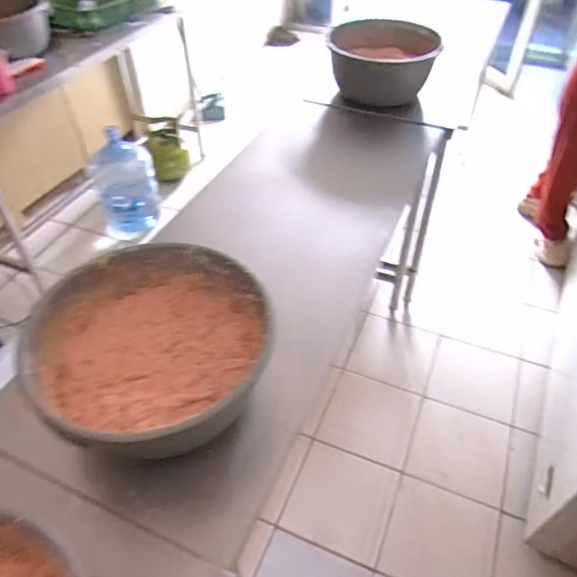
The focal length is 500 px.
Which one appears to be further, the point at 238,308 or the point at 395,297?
the point at 395,297

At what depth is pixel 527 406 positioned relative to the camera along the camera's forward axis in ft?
5.770

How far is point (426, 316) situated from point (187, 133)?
157.8 centimetres

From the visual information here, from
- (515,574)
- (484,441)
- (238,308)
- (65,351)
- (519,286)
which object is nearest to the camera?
(65,351)

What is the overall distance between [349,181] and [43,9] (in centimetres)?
145.3

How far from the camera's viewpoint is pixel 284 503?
1.537 metres

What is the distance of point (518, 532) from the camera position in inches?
55.39

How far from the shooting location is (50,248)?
7.995 feet

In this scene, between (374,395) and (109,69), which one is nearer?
(374,395)

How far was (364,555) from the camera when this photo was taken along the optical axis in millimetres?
1451

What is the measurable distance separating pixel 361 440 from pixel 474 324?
0.901m

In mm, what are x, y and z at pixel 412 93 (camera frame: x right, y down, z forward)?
(368, -576, 1491)

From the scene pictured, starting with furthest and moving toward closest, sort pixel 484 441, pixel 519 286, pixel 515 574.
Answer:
pixel 519 286 → pixel 484 441 → pixel 515 574

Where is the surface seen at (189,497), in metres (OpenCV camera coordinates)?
(-0.149, 0.315, 0.758)

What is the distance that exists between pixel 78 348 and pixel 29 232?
182.0 centimetres

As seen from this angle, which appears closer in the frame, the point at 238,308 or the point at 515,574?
the point at 238,308

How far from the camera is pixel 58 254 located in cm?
246.0

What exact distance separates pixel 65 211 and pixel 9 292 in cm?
51.0

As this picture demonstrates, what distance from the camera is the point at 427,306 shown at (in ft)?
8.437

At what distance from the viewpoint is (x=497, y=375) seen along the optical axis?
1881 millimetres

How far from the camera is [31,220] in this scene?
2.460 metres

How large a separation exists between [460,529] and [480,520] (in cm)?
6.3

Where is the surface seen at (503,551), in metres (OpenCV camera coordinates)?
(0.596, 0.728, 1.392)
